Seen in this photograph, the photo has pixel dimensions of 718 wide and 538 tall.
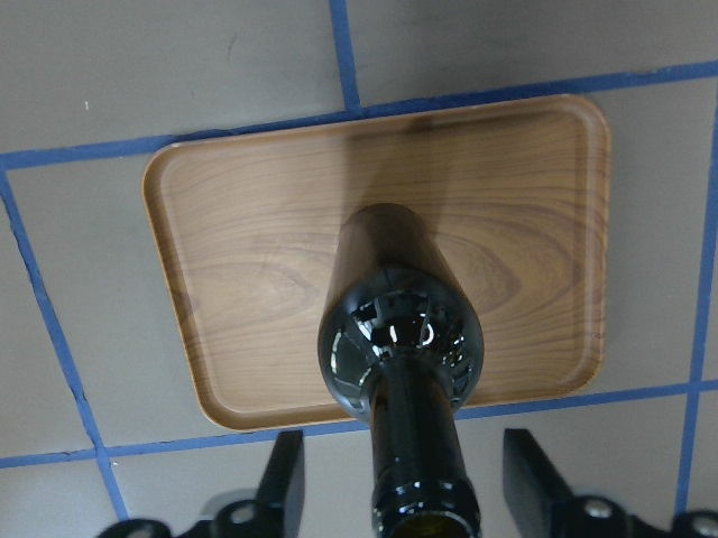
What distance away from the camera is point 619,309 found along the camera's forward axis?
39.0 centimetres

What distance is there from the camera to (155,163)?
1.132ft

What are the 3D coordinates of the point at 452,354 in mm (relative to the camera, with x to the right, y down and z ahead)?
(36, 33, 205)

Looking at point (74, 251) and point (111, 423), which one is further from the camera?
point (111, 423)

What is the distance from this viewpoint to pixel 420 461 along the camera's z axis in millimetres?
143

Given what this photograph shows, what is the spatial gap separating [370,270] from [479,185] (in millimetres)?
164

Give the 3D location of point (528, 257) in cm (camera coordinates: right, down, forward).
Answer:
(12.0, -1.0, 37.4)

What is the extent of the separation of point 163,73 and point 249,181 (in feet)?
0.278

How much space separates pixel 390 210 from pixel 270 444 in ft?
0.729

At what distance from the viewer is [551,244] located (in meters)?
0.371

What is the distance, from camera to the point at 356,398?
0.668 ft

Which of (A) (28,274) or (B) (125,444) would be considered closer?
(A) (28,274)

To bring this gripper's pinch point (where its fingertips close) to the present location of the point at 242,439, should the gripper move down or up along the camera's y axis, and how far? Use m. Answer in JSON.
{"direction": "down", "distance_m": 0.081}

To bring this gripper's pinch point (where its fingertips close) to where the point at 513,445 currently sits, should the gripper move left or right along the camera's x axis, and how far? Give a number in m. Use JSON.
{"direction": "right", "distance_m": 0.029}

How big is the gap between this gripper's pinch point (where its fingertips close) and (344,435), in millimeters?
277

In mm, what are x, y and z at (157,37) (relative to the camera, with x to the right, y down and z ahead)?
(-127, -146, 324)

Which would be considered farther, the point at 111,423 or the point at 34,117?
the point at 111,423

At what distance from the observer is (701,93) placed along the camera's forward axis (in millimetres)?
339

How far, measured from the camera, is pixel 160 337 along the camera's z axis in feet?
1.290

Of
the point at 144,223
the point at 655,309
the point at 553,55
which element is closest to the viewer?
the point at 553,55

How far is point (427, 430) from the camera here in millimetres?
155

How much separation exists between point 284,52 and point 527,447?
28.0 cm

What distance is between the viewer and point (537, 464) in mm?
131

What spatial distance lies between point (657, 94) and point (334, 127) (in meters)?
0.212

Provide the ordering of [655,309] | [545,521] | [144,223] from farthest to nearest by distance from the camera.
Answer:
[655,309] > [144,223] > [545,521]

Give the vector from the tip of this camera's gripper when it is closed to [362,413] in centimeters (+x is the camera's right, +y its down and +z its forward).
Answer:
(-1.2, -0.1, 4.5)

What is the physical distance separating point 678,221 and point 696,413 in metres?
0.168
